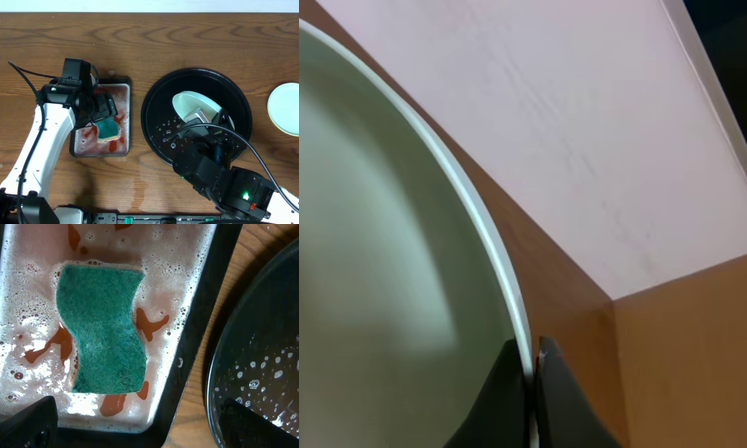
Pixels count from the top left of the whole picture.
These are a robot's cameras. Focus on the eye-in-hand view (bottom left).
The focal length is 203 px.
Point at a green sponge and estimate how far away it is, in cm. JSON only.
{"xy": [104, 333], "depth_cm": 17.6}
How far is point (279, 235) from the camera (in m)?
0.22
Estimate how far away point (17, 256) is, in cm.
16.4
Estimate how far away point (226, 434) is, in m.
0.09
